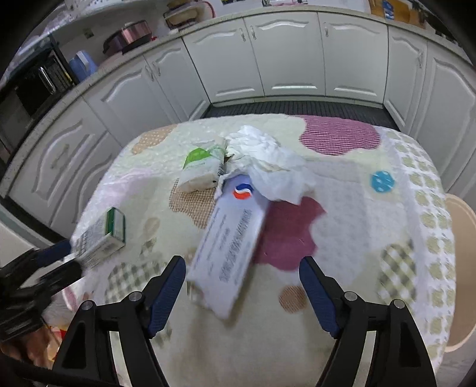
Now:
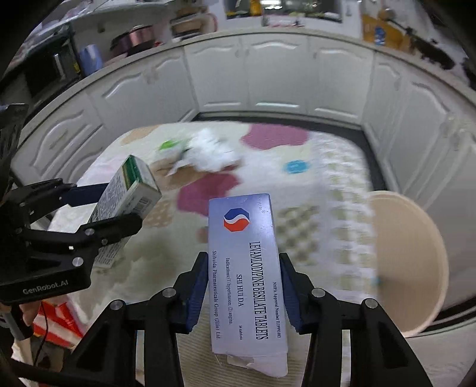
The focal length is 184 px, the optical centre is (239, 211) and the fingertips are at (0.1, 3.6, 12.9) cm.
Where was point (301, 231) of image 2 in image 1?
[402, 276]
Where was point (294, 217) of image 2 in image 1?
[393, 258]
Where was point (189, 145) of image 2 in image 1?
[231, 151]
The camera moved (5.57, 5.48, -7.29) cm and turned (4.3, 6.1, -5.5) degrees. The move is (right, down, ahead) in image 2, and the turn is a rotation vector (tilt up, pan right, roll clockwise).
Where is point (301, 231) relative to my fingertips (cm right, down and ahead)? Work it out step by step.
Same point in image 1: (402, 276)
Lens distortion: too large to triangulate
Depth ≈ 18.2 cm
Right of the camera ≈ 6.4 cm
Down from the camera ≈ 2.1 cm
From the fingertips = (right, down, depth) − fingertips = (6.4, 2.1, 18.2) − (0.1, 3.6, 12.9) = (6.3, -1.5, 5.3) cm
If I closed now, would that point be between the fingertips? no
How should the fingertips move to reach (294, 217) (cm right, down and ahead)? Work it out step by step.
Same point in image 1: (393, 258)
Lens distortion: too large to triangulate
Depth ≈ 19.3 cm
Right of the camera = (x − centre x) × depth ÷ focal length = (294 − 239) × 19.3 ÷ 184 = 5.8 cm
Down from the camera = (y − centre y) × depth ÷ focal length = (217 − 211) × 19.3 ÷ 184 = 0.6 cm
From the fingertips = (right, down, depth) − fingertips = (5.8, 0.6, 19.3) − (0.1, 3.6, 12.9) = (5.7, -3.0, 6.4) cm
If I closed now, would that point be between the fingertips? no
